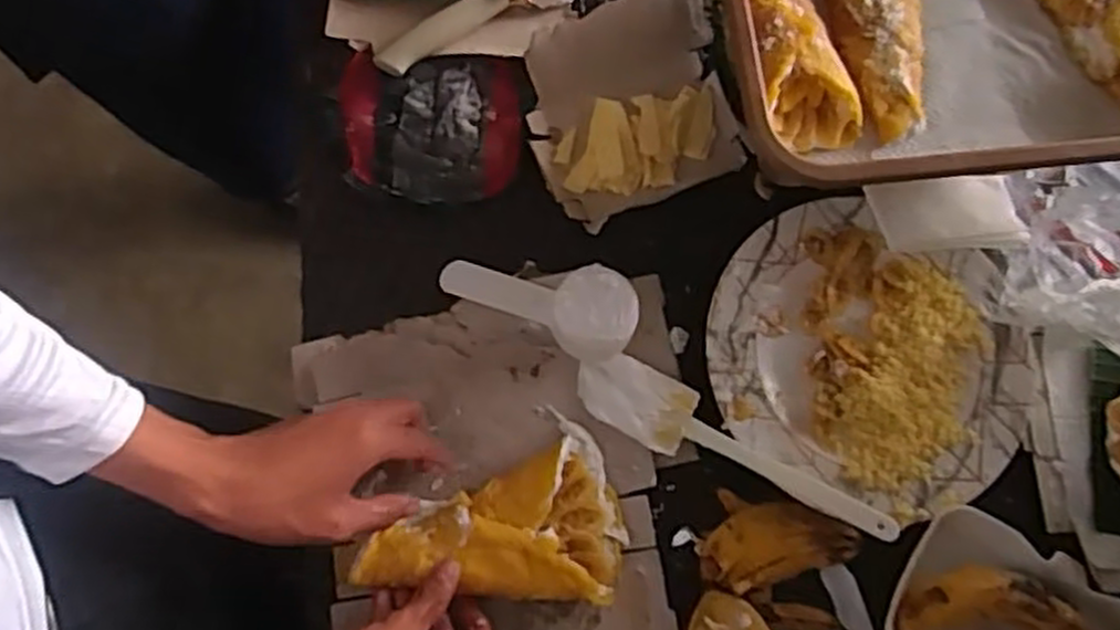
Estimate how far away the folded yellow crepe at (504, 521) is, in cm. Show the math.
Edges: (360, 546), (627, 544)
Physical size ~ 17.9 cm
Size in the image = sqrt((627 - 360)**2 + (546 - 544)**2) = 267 px
Focal length ~ 840 px
Distance = focal length * physical size / size in the image = 840 * 17.9 / 267 = 56.3 cm
